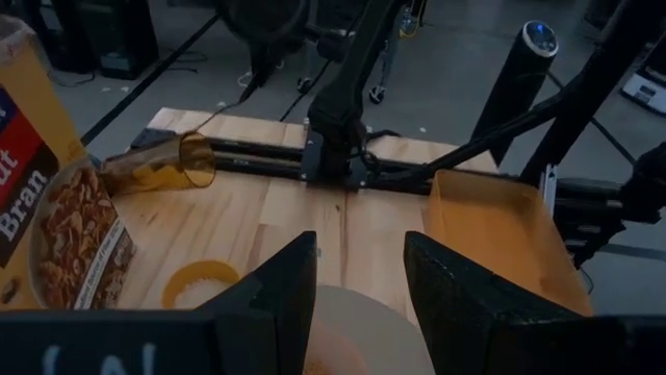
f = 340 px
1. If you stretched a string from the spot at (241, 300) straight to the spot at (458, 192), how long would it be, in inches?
roughly 24.2 inches
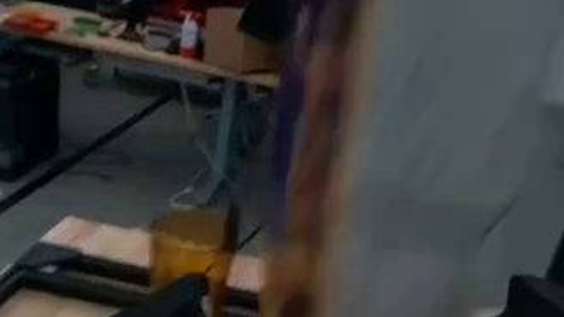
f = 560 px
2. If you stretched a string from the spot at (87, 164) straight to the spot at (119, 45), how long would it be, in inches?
roughly 27.0 inches
